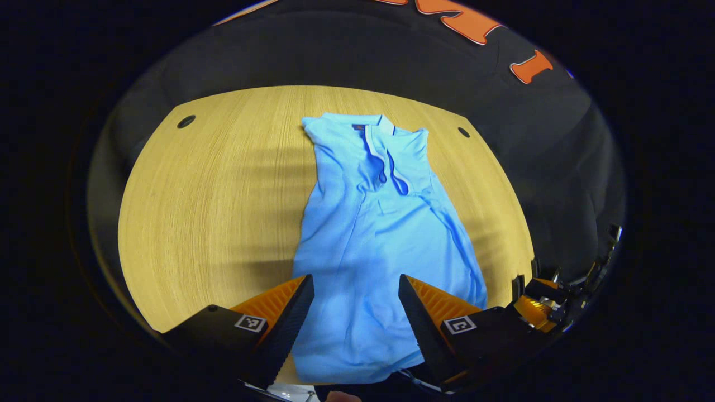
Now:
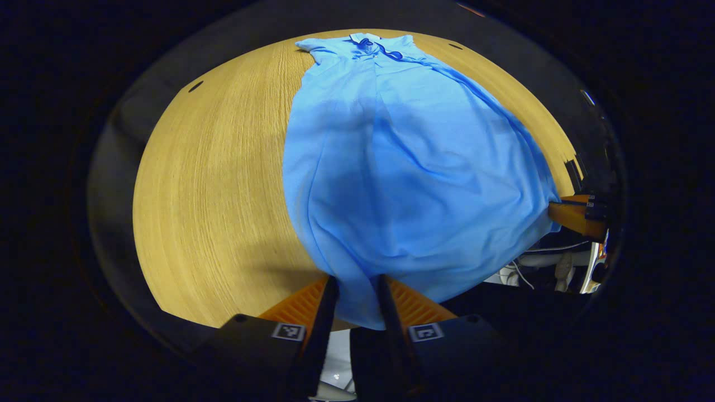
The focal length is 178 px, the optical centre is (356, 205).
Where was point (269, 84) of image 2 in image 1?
[264, 206]
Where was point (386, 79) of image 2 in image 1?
[381, 237]
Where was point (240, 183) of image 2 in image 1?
hidden
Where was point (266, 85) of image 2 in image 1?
[260, 205]
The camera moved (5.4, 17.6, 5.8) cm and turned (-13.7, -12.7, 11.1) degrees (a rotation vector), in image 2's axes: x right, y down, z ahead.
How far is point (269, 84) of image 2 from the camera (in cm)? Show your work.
In image 1: (264, 206)
Lens distortion: too large to triangulate
Estimated depth ≈ 19.0 cm
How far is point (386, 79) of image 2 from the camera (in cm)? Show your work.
In image 1: (381, 237)
Lens distortion: too large to triangulate
Estimated depth ≈ 18.4 cm
